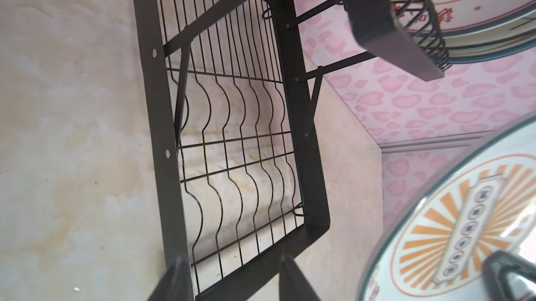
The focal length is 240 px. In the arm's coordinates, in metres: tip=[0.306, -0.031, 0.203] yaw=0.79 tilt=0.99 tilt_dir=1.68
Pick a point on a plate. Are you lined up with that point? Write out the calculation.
Plate: at (502, 202)
Where the gripper would land if lowered straight down: (97, 225)
Offset right in the picture ≈ 0.171 m
Offset up in the picture ≈ 0.022 m
Picture right, in the arm's axes = (cos(yaw), sin(yaw)) = (cos(0.79), sin(0.79)) = (0.704, 0.710)
Picture up, in the arm's axes = (-sin(yaw), cos(yaw)) = (-0.710, 0.704)
Move = offset right × picture right + offset up × picture up = 0.171 × (0.704, 0.710) + 0.022 × (-0.710, 0.704) = (0.105, 0.137) m
Goal = tip + move = (0.306, -0.031) + (0.105, 0.137) = (0.411, 0.106) m
Distance to move = √(0.105² + 0.137²) = 0.173 m
Lined up (within 0.02 m)? 0.173 ≥ 0.02, so no
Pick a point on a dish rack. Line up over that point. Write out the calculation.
Dish rack: at (242, 198)
Where the gripper would land if lowered straight down: (97, 225)
Offset right in the picture ≈ 0.186 m
Offset up in the picture ≈ 0.022 m
Picture right, in the arm's axes = (cos(yaw), sin(yaw)) = (cos(0.79), sin(0.79)) = (0.704, 0.710)
Picture up, in the arm's axes = (-sin(yaw), cos(yaw)) = (-0.710, 0.704)
Move = offset right × picture right + offset up × picture up = 0.186 × (0.704, 0.710) + 0.022 × (-0.710, 0.704) = (0.115, 0.148) m
Goal = tip + move = (0.306, -0.031) + (0.115, 0.148) = (0.421, 0.117) m
Distance to move = √(0.115² + 0.148²) = 0.187 m
Lined up before moving (within 0.02 m)? 0.187 ≥ 0.02, so no
